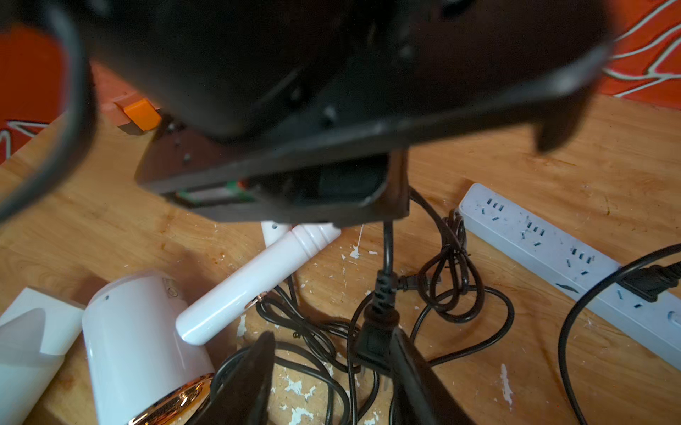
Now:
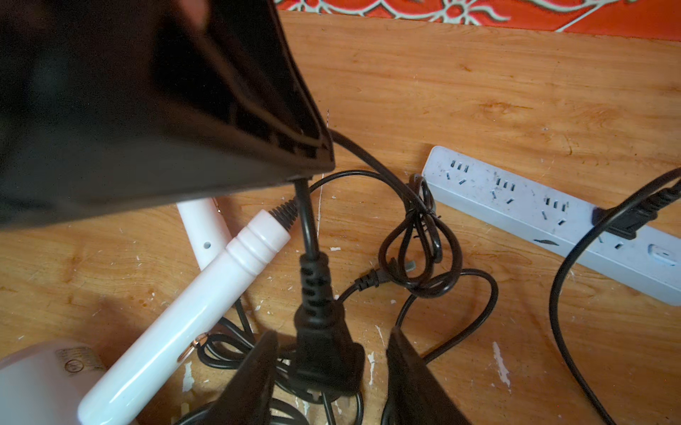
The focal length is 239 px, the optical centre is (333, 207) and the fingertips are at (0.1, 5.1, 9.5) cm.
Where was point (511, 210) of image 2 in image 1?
[537, 252]
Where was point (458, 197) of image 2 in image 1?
[490, 231]
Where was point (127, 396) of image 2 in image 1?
[208, 324]
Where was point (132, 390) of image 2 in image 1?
[212, 321]
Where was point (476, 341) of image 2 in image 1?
[486, 359]
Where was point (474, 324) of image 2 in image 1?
[484, 343]
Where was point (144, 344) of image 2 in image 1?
[220, 291]
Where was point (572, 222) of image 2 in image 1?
[595, 275]
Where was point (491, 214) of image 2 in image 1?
[517, 252]
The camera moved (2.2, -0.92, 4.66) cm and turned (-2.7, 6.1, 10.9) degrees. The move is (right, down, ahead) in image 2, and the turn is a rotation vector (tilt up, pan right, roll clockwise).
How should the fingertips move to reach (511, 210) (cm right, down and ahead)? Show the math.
In image 1: (537, 252)
Lens distortion: small
With the camera's turn undone = (537, 252) rotated by (2.7, -6.1, -10.9) degrees = (499, 204)
Disparity in x = 499 - 511 = -12 px
Pixels from centre = 499 - 333 = 166 px
Depth = (focal length * move right - pixels from centre * move ahead) / disparity = (239 * 2.2 - 166 * 4.66) / (-12) = (525.8 - 773.56) / (-12) = -247.76 / (-12) = 20.6 cm
Right of the camera = (x - centre x) * depth / focal length = (511 - 333) * 20.6 / 239 = 15.3 cm
Down from the camera = (y - centre y) * depth / focal length = (210 - 207) * 20.6 / 239 = 0.3 cm
Offset = (right, down, depth) - fingertips = (15.3, 0.3, 20.6) - (0.1, 5.1, 9.5) = (15.2, -4.8, 11.1) cm
Between the fingers? no
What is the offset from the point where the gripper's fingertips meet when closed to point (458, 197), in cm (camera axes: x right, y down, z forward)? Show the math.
In image 1: (490, 231)
Lens distortion: small
With the camera's turn undone = (490, 231) rotated by (2.7, -6.1, -10.9) degrees = (456, 193)
Disparity in y = 193 - 197 = -4 px, too small to triangulate
Estimated depth: about 22.7 cm
Right of the camera = (x - centre x) * depth / focal length = (458 - 333) * 22.7 / 239 = 11.9 cm
Down from the camera = (y - centre y) * depth / focal length = (197 - 207) * 22.7 / 239 = -0.9 cm
Offset = (right, down, depth) - fingertips = (11.9, -0.9, 22.7) - (0.1, 5.1, 9.5) = (11.8, -6.0, 13.2) cm
Between the fingers? no
